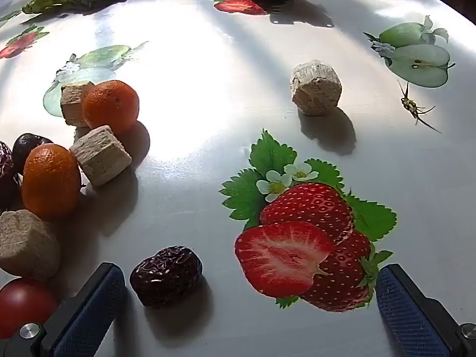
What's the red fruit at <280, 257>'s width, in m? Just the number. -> 0.037
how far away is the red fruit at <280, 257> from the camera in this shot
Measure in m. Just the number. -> 0.117
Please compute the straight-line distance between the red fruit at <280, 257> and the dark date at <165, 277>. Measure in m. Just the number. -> 0.046
